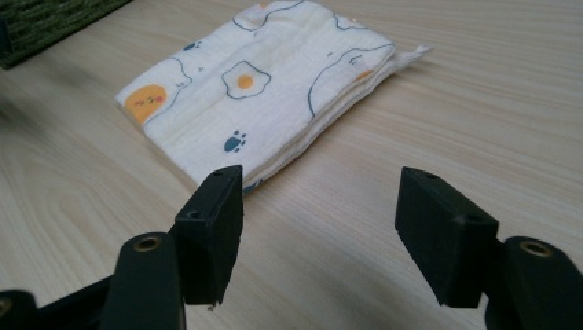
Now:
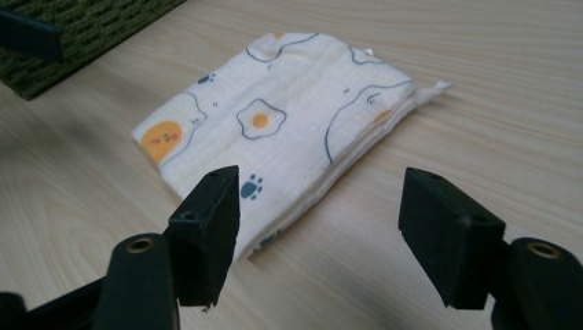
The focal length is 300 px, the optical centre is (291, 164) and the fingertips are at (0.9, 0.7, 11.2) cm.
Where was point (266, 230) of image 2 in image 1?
[248, 178]
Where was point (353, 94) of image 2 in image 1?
[336, 56]
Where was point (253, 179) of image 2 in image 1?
[237, 135]
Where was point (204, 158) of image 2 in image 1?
[188, 116]
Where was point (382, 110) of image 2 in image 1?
[364, 70]
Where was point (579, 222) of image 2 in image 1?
[544, 168]
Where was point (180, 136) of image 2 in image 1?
[165, 98]
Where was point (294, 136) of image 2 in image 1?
[278, 95]
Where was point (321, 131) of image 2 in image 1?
[304, 89]
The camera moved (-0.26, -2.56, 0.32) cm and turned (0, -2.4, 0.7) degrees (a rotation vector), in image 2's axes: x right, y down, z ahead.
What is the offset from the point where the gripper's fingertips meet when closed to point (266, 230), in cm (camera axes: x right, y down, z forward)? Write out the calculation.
Same point in image 1: (248, 178)
Lens distortion: small
Without the rotation = (248, 178) rotated by (0, 2.4, -0.7) degrees = (261, 178)
Parallax in y = 178 - 230 = -52 px
Pixels from centre = 178 - 164 = 14 px
Depth = (focal length * move down - pixels from centre * move ahead) / parallax = (300 * (-2.56) - 14 * 0.32) / (-52) = (-768 - 4.48) / (-52) = -772.48 / (-52) = 14.9 cm
Right of the camera = (x - centre x) * depth / focal length = (266 - 291) * 14.9 / 300 = -1.2 cm
Down from the camera = (y - centre y) * depth / focal length = (230 - 164) * 14.9 / 300 = 3.3 cm
From the fingertips = (right, down, depth) - fingertips = (-1.2, 3.3, 14.9) - (0.9, 0.7, 11.2) = (-2.1, 2.6, 3.7) cm
Between the fingers? no
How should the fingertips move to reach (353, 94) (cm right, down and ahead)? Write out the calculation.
Same point in image 1: (336, 56)
Lens distortion: small
Without the rotation = (336, 56) rotated by (0, 2.4, -0.7) degrees = (348, 55)
Parallax in y = 55 - 94 = -39 px
Pixels from centre = 55 - 164 = -109 px
Depth = (focal length * move down - pixels from centre * move ahead) / parallax = (300 * (-2.56) - (-109) * 0.32) / (-39) = (-768 - (-34.88)) / (-39) = -733.12 / (-39) = 18.8 cm
Right of the camera = (x - centre x) * depth / focal length = (353 - 291) * 18.8 / 300 = 3.9 cm
Down from the camera = (y - centre y) * depth / focal length = (94 - 164) * 18.8 / 300 = -4.4 cm
From the fingertips = (right, down, depth) - fingertips = (3.9, -4.4, 18.8) - (0.9, 0.7, 11.2) = (3.0, -5.1, 7.6) cm
Between the fingers? no
